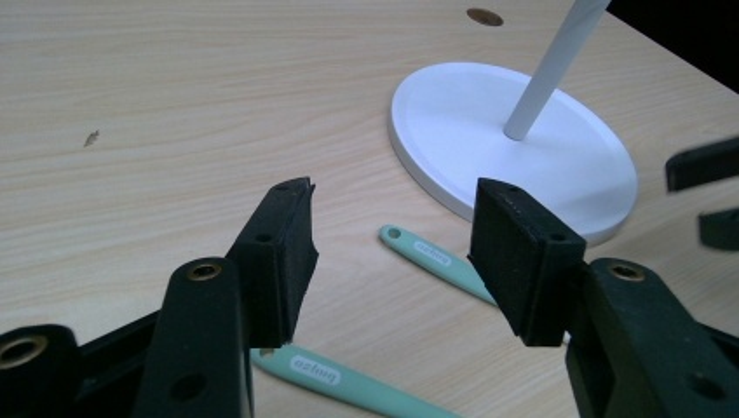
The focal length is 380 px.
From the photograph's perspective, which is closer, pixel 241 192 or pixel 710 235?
pixel 710 235

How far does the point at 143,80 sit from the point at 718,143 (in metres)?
0.371

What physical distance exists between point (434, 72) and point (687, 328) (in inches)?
12.97

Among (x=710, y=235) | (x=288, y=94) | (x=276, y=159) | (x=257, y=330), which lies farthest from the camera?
(x=288, y=94)

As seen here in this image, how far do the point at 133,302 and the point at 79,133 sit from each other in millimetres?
136

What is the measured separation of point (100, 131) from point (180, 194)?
8.0 centimetres

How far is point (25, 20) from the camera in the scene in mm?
312

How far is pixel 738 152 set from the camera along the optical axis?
0.611ft

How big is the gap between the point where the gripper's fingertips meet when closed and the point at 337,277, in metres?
0.113

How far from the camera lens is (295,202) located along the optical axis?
0.308ft

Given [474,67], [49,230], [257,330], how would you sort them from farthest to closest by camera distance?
[474,67]
[49,230]
[257,330]

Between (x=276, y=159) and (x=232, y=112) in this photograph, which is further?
(x=232, y=112)

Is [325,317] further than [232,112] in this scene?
No

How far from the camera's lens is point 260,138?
0.274m

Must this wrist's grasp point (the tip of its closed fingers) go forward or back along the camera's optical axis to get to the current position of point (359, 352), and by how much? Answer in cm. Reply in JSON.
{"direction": "forward", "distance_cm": 7.9}

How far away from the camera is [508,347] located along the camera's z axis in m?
0.206

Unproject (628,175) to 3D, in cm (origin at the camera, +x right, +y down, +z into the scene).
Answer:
(21.2, -2.8, 30.7)

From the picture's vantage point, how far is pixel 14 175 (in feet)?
0.720

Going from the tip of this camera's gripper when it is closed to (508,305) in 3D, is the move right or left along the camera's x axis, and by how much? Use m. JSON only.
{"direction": "right", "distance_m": 0.024}

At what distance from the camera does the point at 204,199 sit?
0.232 meters

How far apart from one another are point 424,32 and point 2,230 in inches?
15.91

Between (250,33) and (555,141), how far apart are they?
295mm

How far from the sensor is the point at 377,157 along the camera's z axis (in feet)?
0.926

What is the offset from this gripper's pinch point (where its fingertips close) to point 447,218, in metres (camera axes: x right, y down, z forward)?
(0.043, 0.004, 0.145)

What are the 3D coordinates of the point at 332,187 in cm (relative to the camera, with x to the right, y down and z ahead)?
(-2.5, -1.5, 25.6)

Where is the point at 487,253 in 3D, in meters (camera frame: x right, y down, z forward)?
(0.032, 0.012, 0.103)

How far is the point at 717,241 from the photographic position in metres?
0.174
